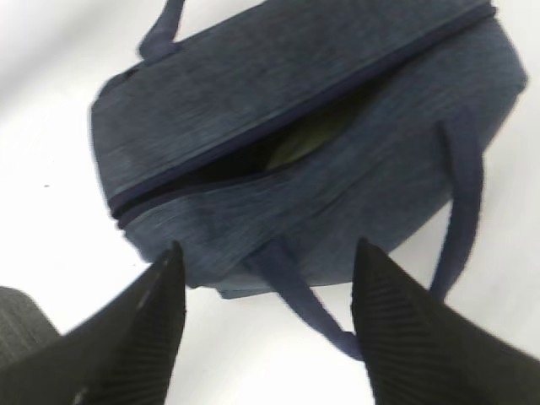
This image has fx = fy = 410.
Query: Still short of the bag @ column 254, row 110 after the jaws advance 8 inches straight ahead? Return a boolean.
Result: false
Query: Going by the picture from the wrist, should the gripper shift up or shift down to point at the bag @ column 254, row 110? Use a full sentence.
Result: In this camera frame, the fingers aim at the bag @ column 254, row 110 once they move up.
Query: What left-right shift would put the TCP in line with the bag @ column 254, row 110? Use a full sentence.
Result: The side-to-side move that centers the gripper on the bag @ column 254, row 110 is 0.2 inches left.
